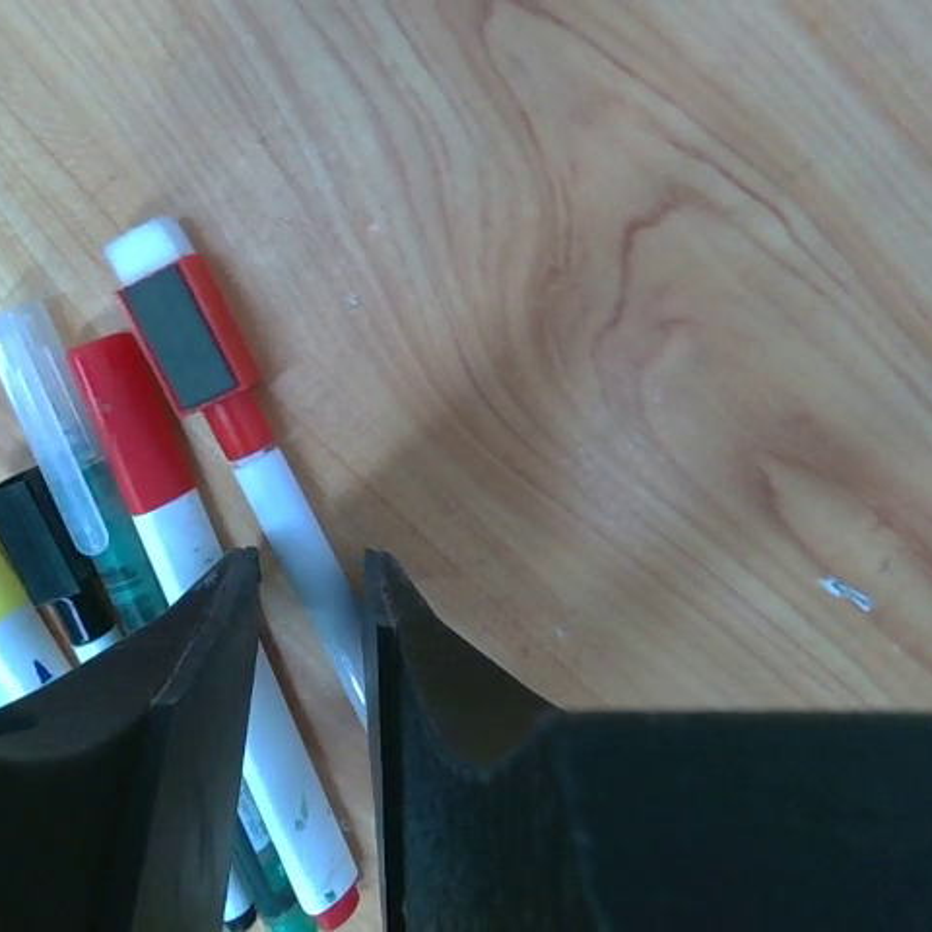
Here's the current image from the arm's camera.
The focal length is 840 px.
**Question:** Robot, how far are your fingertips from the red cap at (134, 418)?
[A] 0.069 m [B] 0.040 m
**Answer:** [B] 0.040 m

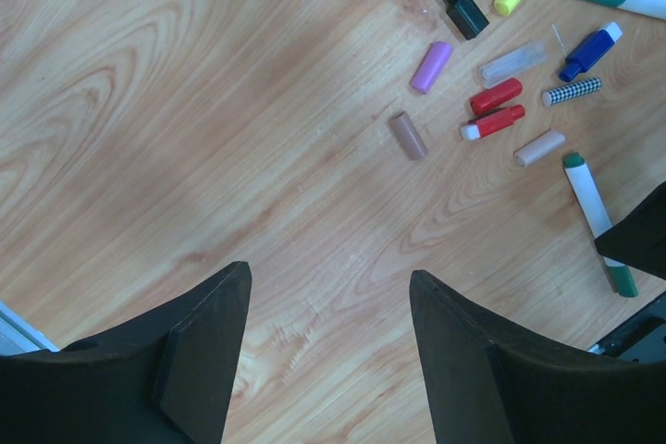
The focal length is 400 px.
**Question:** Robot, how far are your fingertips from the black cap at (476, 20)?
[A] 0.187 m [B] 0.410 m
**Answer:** [A] 0.187 m

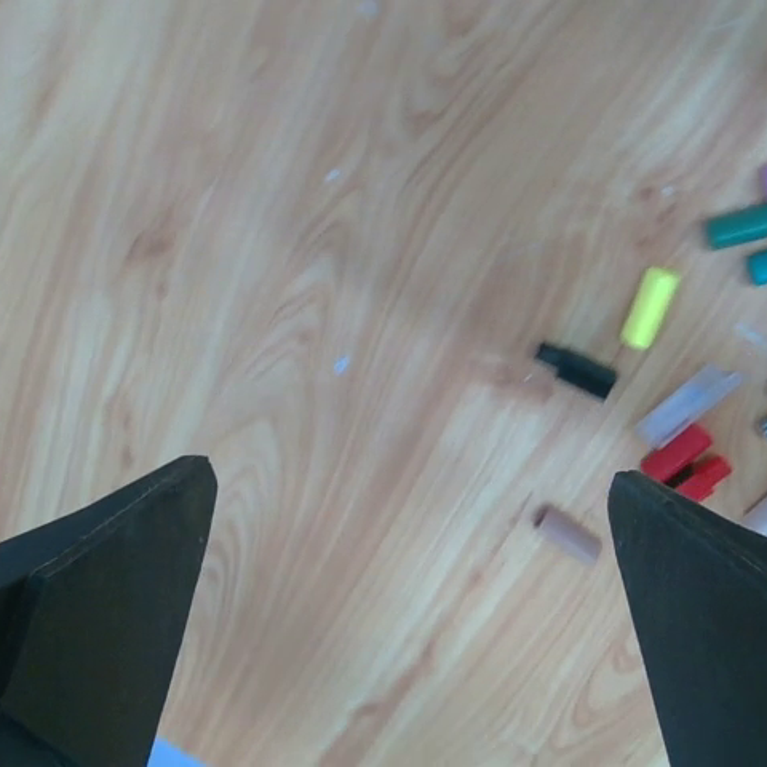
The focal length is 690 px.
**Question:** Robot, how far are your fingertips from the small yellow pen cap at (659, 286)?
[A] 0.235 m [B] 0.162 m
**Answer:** [B] 0.162 m

